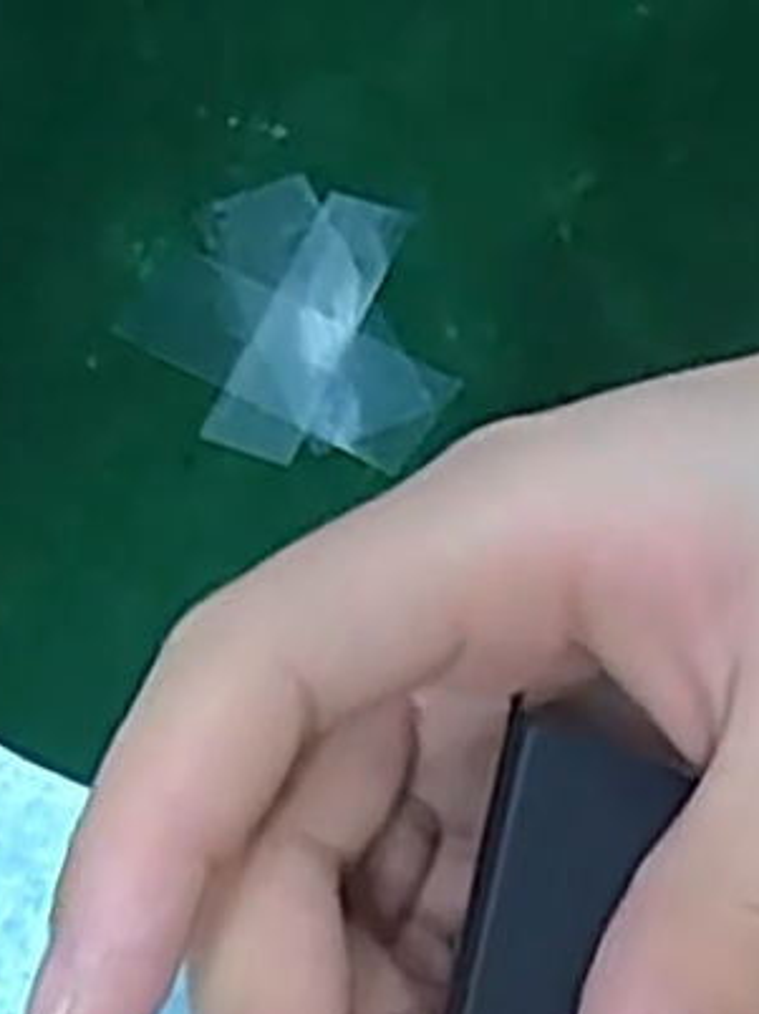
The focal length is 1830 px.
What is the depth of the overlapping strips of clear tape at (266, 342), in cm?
30.4
